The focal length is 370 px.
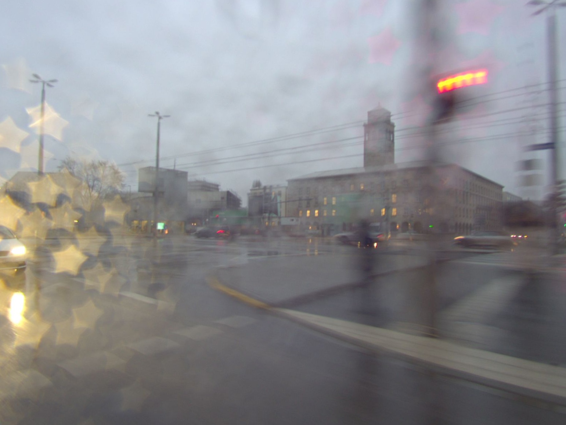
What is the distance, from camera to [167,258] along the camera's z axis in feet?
126

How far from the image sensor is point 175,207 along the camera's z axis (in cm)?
7776

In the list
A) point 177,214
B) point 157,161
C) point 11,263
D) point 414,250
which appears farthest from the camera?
point 177,214

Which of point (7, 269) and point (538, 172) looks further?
point (7, 269)

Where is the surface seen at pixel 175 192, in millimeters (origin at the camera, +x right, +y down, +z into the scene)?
(-23456, -4131, 77678)

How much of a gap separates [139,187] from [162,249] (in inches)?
1653

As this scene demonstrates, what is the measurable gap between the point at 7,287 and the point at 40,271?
95cm

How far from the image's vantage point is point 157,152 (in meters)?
42.8

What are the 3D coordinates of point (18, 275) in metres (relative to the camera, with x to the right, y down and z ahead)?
(-7.53, 1.76, 9.86)

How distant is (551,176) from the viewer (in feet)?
18.2

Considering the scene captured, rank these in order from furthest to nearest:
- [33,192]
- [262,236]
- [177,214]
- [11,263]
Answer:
[177,214]
[262,236]
[33,192]
[11,263]

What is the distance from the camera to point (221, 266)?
12.1 m

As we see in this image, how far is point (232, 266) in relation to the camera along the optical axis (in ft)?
37.1

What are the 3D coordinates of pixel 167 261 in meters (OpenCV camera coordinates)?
(-12.49, 5.16, 38.65)

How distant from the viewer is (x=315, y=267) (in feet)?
35.7

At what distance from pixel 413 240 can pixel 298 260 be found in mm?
38292

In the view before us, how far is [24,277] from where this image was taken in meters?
9.54

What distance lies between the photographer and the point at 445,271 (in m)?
4.59

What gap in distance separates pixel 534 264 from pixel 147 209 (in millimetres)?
74818

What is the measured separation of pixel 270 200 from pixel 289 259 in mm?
41987

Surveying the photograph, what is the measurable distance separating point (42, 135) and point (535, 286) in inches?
1491

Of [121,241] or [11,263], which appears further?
[121,241]

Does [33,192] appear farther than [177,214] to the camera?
No
